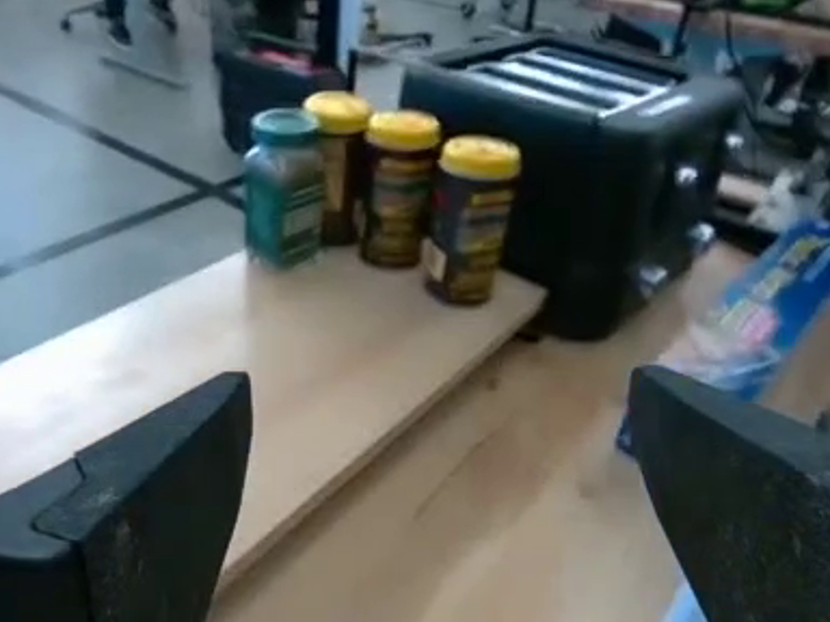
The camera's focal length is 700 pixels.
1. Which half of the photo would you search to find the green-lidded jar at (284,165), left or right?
left
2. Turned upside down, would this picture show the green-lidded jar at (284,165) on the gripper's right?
yes
